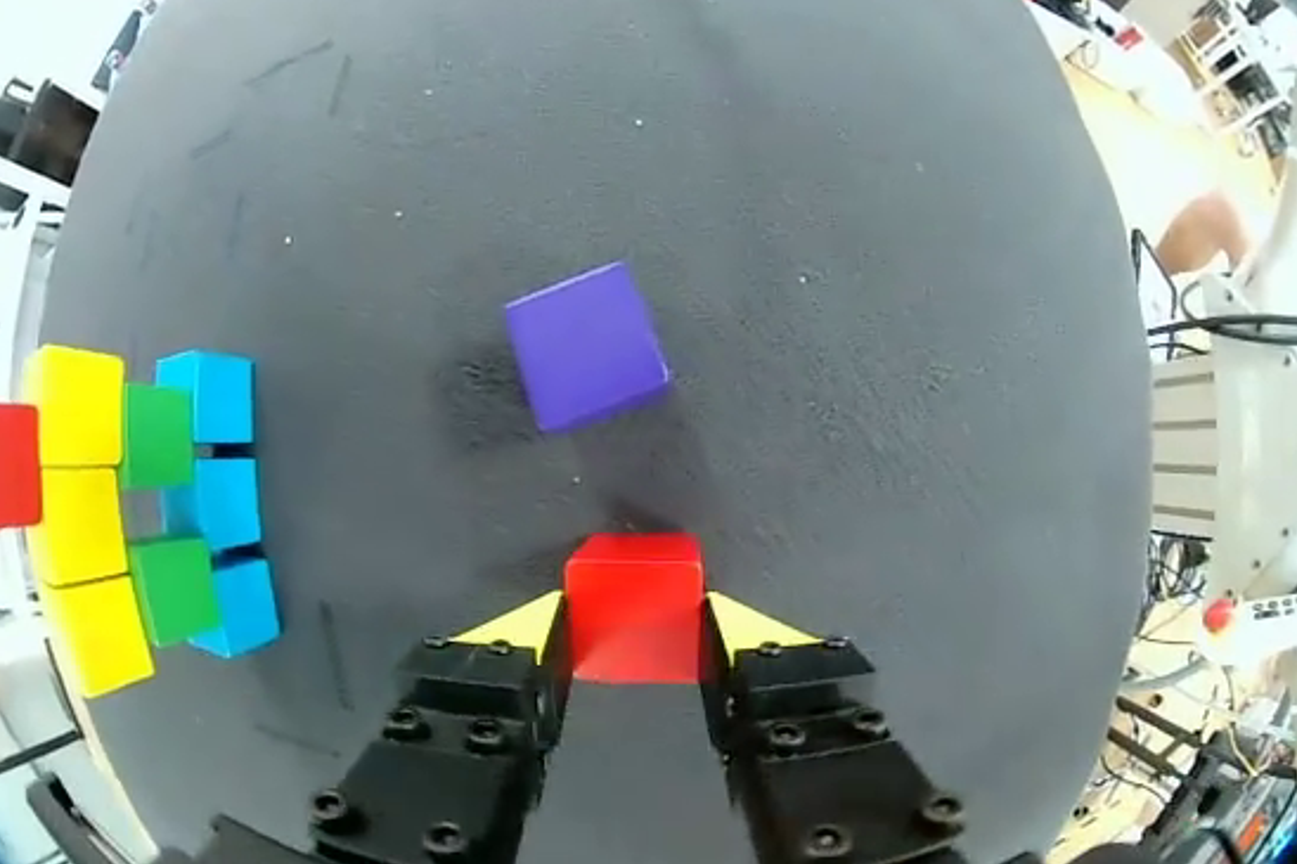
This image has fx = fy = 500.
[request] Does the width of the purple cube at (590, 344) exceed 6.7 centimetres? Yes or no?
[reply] no
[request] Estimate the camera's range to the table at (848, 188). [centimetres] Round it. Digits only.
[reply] 14
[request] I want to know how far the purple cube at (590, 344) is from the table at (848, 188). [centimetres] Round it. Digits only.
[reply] 10
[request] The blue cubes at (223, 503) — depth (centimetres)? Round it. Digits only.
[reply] 12
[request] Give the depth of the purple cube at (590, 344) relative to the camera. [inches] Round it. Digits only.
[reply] 4
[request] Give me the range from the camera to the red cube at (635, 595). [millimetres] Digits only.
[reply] 102
